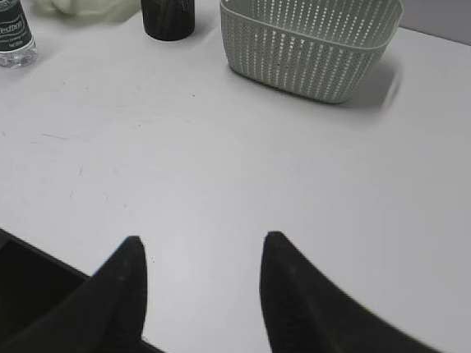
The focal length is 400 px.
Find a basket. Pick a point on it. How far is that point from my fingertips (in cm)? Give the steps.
Where the fingertips would meet: at (206, 267), depth ~ 12.1 cm
Basket: at (311, 42), depth ~ 45.5 cm
Forward = object depth - fingertip depth = 45.5 - 12.1 = 33.4 cm
Right of the fingertips ~ 11.5 cm
Down from the fingertips ~ -18.3 cm
Total distance = sqrt(forward**2 + right**2 + down**2) = sqrt(33.4**2 + 11.5**2 + (-18.3)**2) = 39.8 cm
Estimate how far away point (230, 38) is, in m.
0.51
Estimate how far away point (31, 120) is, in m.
0.49
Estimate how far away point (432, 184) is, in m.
0.44
